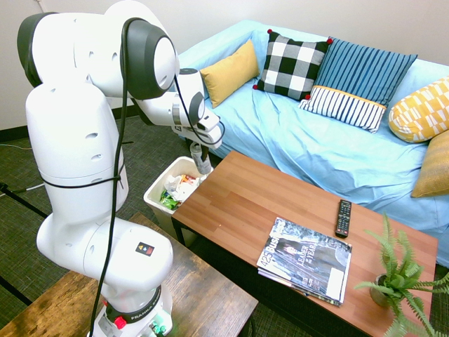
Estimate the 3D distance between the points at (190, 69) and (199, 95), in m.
0.087
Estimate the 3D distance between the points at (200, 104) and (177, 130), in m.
0.251
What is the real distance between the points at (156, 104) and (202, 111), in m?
0.132
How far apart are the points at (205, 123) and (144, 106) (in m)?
0.212
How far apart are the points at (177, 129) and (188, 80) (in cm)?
24.6
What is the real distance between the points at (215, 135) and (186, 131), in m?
0.129
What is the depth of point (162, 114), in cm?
77.1
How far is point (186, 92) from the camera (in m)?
0.771
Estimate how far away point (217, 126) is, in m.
0.910
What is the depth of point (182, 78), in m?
0.787
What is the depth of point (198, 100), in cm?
77.3
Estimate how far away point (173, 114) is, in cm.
76.7
